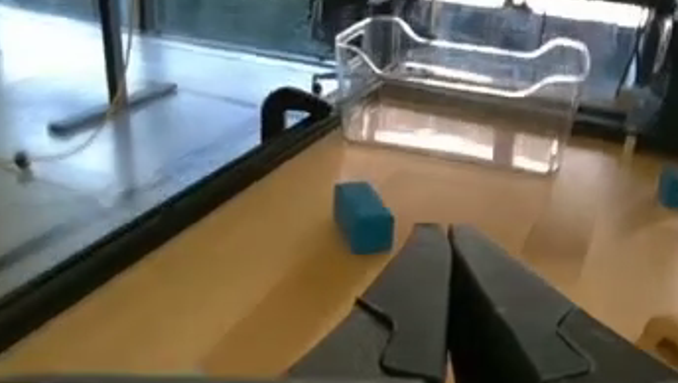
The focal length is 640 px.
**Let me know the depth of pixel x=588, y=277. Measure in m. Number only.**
0.464

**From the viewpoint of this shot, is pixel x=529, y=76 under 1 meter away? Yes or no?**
Yes.

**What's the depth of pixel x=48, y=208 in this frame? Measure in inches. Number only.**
95.2

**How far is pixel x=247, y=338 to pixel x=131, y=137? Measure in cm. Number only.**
274.2

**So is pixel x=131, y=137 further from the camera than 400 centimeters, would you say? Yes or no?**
No.

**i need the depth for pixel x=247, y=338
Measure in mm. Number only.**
395

